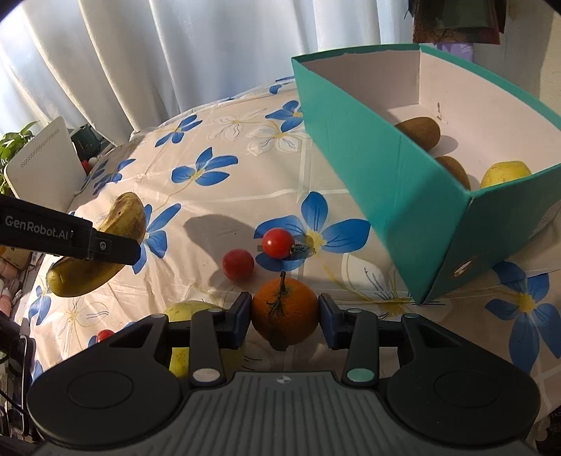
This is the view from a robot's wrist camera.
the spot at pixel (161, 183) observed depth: 0.355 metres
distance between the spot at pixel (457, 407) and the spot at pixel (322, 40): 0.652 metres
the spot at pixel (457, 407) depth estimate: 0.038 metres
